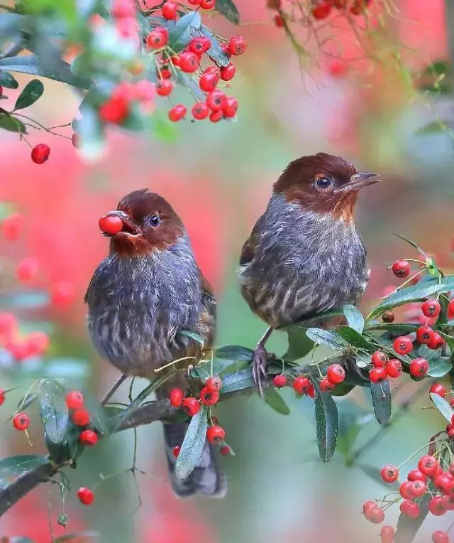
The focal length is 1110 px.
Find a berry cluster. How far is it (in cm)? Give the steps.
Position in the image: (194, 409)
Edge pixels: (179, 388), (223, 455)
Size in the image = √((223 - 179)² + (455 - 388)²) = 80 px
Physical size ≈ 3.7 cm
Distance from the camera = focal length · physical size / size in the image = 1110 · 3.7 / 80 = 51.3 cm
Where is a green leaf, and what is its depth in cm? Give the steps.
Position in the image: (325, 423)
Edge pixels: (315, 379), (328, 461)
Size in the image = √((328 - 315)² + (461 - 379)²) = 83 px
Physical size ≈ 3.9 cm
Distance from the camera = focal length · physical size / size in the image = 1110 · 3.9 / 83 = 52.2 cm
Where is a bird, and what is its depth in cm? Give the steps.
Position in the image: (155, 315)
Edge pixels: (130, 193), (191, 494)
Size in the image = √((191 - 130)² + (494 - 193)²) = 307 px
Physical size ≈ 16.3 cm
Distance from the camera = focal length · physical size / size in the image = 1110 · 16.3 / 307 = 58.9 cm
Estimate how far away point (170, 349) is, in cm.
59.0
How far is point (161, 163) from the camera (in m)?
0.754
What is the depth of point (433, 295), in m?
0.524
